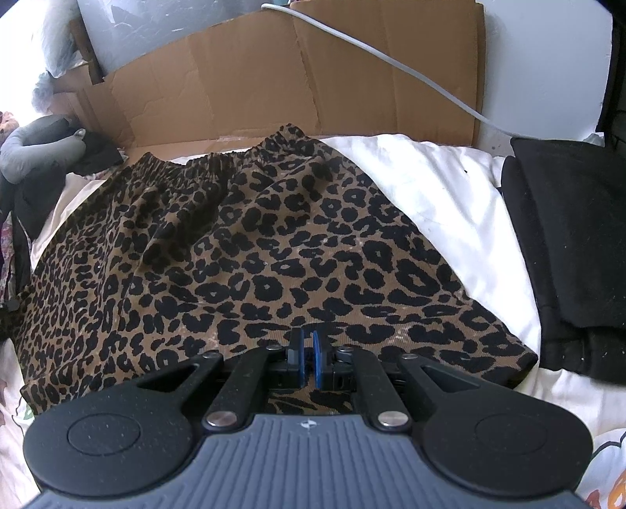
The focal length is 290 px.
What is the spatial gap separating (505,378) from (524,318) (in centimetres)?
6.3

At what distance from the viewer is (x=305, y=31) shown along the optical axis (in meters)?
0.289

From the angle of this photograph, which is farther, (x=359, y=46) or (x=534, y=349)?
(x=359, y=46)

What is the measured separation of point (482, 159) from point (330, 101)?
225mm

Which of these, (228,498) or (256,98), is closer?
(228,498)

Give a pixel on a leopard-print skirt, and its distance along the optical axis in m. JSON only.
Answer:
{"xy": [254, 255], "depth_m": 0.267}

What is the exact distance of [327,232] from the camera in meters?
0.272

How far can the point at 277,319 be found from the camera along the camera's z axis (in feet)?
0.720

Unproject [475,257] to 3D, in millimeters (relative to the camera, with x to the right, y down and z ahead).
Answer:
(141, -8, 223)

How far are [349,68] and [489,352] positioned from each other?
0.360m

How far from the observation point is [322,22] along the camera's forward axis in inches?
10.47

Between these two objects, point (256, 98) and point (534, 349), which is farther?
point (256, 98)

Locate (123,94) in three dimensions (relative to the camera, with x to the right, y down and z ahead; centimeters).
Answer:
(-44.0, -40.0, 48.3)

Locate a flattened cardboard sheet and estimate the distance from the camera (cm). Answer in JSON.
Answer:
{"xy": [274, 78], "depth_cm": 36.9}

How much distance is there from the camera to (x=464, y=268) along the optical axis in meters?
0.219

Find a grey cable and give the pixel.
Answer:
(400, 66)

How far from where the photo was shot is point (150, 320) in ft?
0.736

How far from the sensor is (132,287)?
0.242 metres

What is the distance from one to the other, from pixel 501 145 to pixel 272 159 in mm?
314

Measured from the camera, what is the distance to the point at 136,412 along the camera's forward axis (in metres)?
0.053
